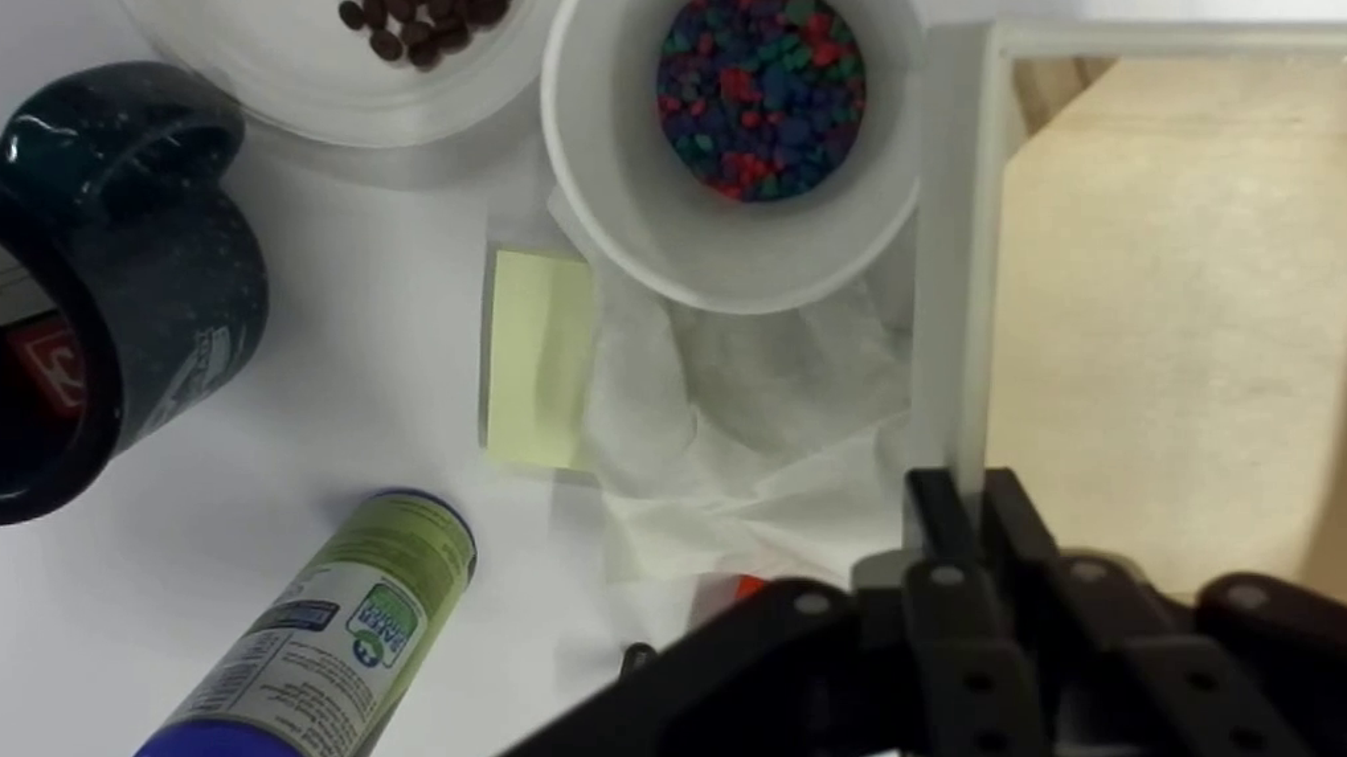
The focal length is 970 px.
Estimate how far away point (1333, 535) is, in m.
0.234
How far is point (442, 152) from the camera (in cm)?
31.3
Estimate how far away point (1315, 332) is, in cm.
21.6
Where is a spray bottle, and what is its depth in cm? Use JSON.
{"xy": [316, 668], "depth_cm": 26.2}
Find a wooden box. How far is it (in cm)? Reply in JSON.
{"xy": [1169, 346], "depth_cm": 21.6}
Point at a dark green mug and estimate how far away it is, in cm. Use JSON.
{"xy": [196, 290], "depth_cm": 28.7}
